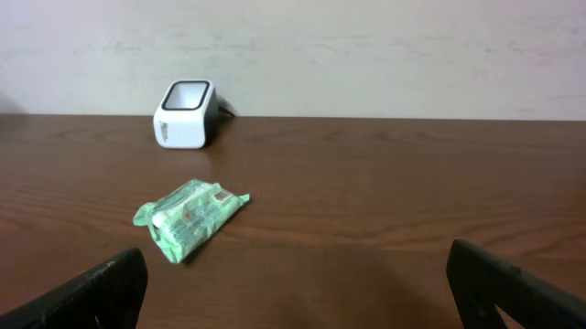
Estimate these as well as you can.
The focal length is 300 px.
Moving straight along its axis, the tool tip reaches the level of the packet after 18.1 cm.
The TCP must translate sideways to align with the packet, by 11.0 cm left.
